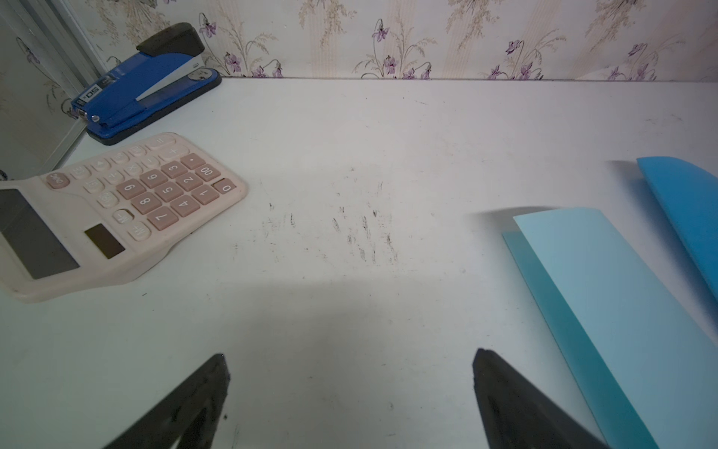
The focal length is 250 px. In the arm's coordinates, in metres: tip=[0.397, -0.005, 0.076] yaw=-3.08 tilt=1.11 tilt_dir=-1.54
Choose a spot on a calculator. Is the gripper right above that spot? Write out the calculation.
Calculator: pixel (116, 210)
Going straight down, the gripper lands at: (349, 385)
Offset right in the picture ≈ -0.180 m
Offset up in the picture ≈ 0.106 m
Picture right, in the arm's axes = (cos(yaw), sin(yaw)) = (cos(-3.08), sin(-3.08)) = (-0.998, -0.062)
Picture up, in the arm's axes = (-sin(yaw), cos(yaw)) = (0.062, -0.998)
Move = offset right * picture right + offset up * picture up = -0.180 * (-0.998, -0.062) + 0.106 * (0.062, -0.998) = (0.186, -0.095) m
New position = tip + move = (0.397, -0.005) + (0.186, -0.095) = (0.583, -0.100) m
Length of the move = sqrt(0.186^2 + (-0.095)^2) = 0.209 m
Lined up (within 0.02 m)? 0.209 >= 0.02, so no
